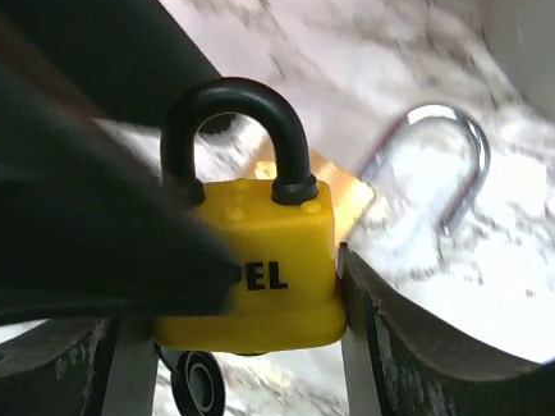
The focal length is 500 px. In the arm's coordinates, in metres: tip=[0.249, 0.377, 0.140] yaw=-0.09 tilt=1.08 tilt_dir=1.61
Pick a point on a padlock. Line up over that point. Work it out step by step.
Padlock: pixel (276, 223)
Going straight down, the gripper lands at: (252, 266)
Offset right in the image ≈ 0.016 m
Offset up in the image ≈ 0.007 m
Image right, in the arm's axes = (cos(yaw), sin(yaw)) = (cos(-0.09), sin(-0.09)) = (0.996, -0.090)
Image up, in the arm's axes = (-sin(yaw), cos(yaw)) = (0.090, 0.996)
Move = offset right × image right + offset up × image up = 0.016 × (0.996, -0.090) + 0.007 × (0.090, 0.996) = (0.017, 0.006) m
New position = tip + move = (0.249, 0.377) + (0.017, 0.006) = (0.266, 0.383) m
Distance to move = √(0.017² + 0.006²) = 0.018 m
Lined up before the move (within 0.02 m)? 0.018 < 0.02, so yes
